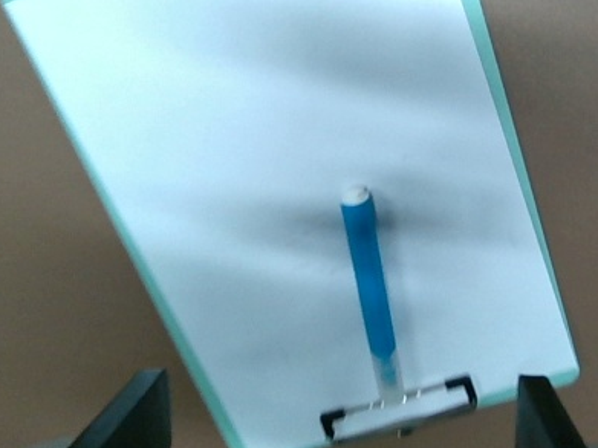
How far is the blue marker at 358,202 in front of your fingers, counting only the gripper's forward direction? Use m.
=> approx. 0.149 meters
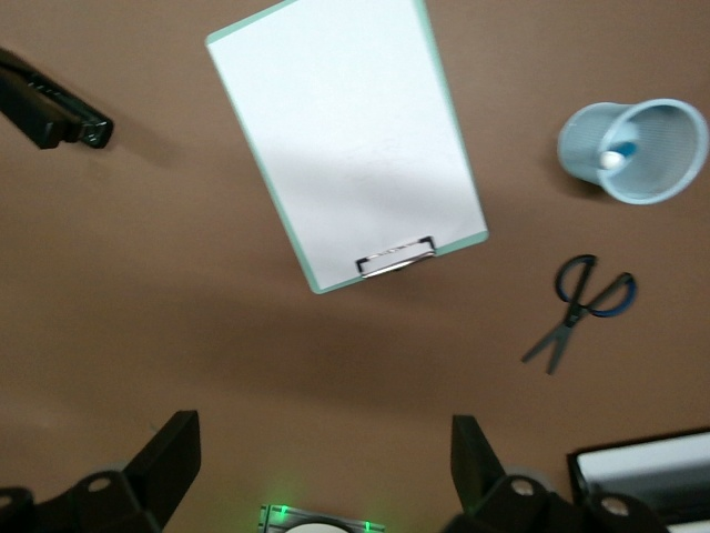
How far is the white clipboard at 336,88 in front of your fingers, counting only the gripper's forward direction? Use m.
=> approx. 0.319 meters
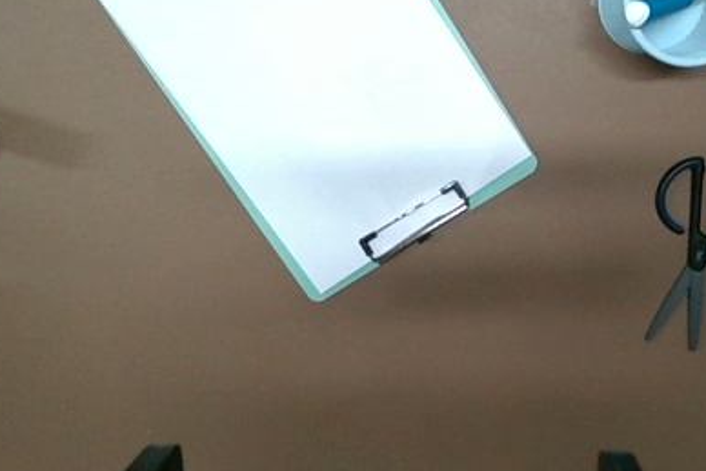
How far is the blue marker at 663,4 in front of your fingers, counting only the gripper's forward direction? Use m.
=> approx. 0.358 meters
